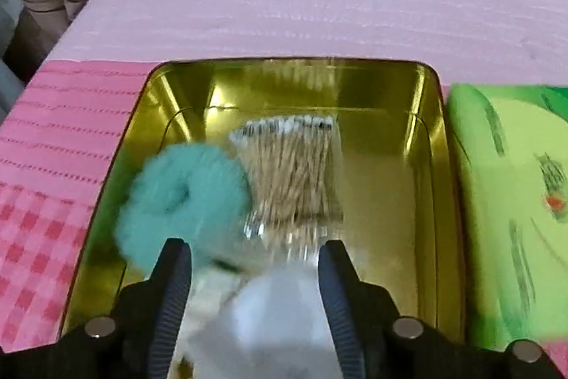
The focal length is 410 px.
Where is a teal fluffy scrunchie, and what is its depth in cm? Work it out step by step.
Position in the image: (191, 192)
Edge pixels: (131, 263), (227, 155)
Size in the image = √((227 − 131)² + (263 − 155)²) = 144 px
Actual size ≈ 8.1 cm
Depth = focal length × actual size / size in the image = 410 × 8.1 / 144 = 23.1 cm
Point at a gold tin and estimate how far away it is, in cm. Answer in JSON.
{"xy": [397, 186], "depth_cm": 22.8}
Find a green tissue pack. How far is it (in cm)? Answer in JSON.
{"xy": [552, 226], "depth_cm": 13.4}
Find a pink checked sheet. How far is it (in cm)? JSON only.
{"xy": [493, 28], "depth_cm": 29.2}
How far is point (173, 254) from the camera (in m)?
0.105
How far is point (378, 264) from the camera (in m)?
0.205
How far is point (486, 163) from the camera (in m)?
0.160
